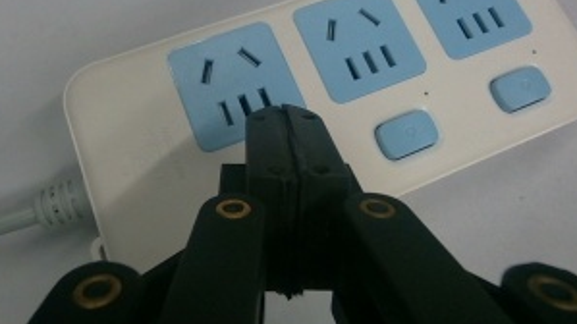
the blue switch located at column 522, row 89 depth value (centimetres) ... 13.2
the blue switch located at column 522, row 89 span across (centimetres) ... 1.1
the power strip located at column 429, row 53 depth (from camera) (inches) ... 5.3
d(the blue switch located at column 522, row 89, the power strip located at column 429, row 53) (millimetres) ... 31
